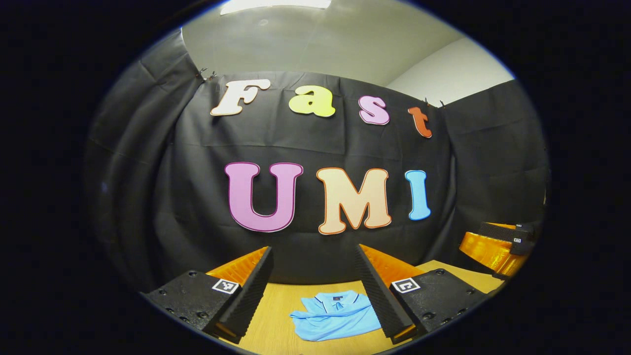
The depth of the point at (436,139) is 770mm.
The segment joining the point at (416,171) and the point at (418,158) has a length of 99mm.
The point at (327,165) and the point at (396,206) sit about 380mm from each other.
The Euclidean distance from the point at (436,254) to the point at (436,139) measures 822mm.
